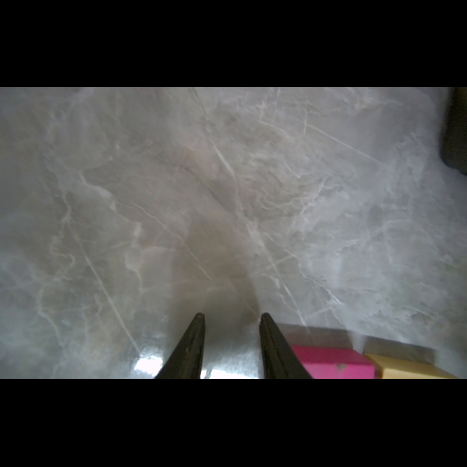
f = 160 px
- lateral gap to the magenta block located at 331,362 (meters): 0.057 to the right
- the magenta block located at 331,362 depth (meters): 0.094
